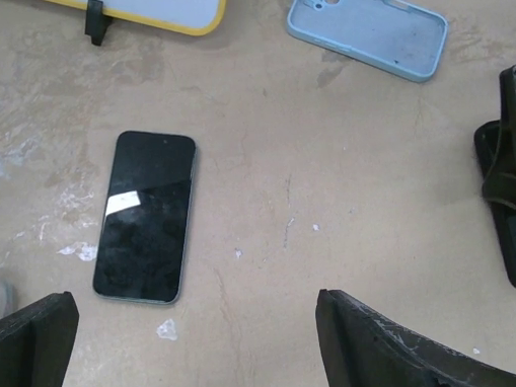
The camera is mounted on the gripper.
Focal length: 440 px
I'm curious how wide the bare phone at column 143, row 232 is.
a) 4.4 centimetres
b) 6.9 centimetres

b

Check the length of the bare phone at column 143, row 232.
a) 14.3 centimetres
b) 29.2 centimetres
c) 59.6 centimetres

a

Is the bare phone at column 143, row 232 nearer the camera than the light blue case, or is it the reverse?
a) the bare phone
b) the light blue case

a

